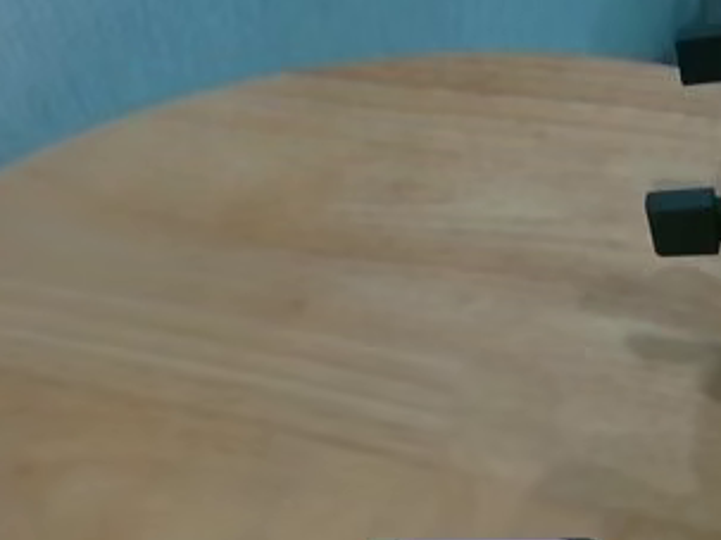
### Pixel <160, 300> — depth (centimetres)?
36.4 cm

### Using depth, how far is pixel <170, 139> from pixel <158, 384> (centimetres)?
14.4 cm

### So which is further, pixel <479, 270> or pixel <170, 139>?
Pixel <170, 139>

